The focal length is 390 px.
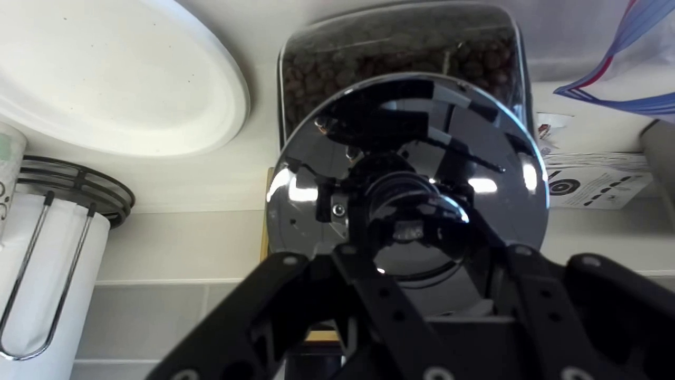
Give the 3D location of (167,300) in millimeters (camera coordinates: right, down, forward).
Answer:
(-243, 155, 547)

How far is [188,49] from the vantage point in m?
0.292

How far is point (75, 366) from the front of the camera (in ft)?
1.709

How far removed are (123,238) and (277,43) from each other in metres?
0.444

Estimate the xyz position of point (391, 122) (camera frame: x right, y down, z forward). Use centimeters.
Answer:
(2.2, -3.0, 16.7)

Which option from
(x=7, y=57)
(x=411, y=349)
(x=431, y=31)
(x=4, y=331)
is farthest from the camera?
(x=4, y=331)

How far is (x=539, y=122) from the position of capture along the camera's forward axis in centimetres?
36.4

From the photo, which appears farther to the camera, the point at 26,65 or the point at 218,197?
the point at 218,197

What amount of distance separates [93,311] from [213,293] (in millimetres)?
174

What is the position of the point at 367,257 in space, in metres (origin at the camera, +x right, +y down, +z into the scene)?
(0.009, 0.021, 0.121)

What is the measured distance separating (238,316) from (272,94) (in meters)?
0.277

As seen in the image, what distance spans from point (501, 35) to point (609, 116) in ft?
0.784

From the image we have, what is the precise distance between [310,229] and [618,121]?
344 millimetres

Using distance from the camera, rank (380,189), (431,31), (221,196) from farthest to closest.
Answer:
(221,196) → (431,31) → (380,189)

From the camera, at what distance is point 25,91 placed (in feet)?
1.091

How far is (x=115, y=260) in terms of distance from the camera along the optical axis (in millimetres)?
572

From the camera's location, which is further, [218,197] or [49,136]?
[218,197]

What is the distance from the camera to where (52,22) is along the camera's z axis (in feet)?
0.897

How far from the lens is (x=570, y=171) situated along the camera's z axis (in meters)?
0.444

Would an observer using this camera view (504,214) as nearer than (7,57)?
Yes

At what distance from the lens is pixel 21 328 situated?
1.270 feet

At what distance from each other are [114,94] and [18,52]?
0.069 meters

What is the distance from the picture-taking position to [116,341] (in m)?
0.531
